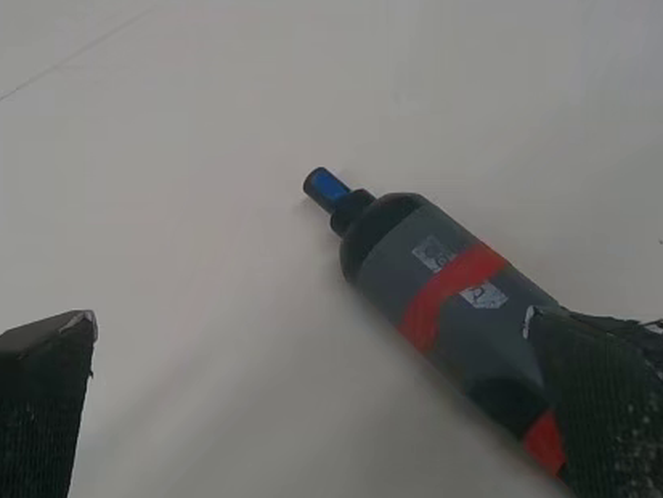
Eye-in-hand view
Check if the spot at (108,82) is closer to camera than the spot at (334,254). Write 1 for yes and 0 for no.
0
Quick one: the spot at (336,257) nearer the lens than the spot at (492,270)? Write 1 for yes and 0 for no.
0
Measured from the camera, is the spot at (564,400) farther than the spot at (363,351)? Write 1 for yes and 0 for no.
0
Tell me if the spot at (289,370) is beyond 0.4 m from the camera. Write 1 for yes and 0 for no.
0
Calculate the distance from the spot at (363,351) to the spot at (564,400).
0.088 m
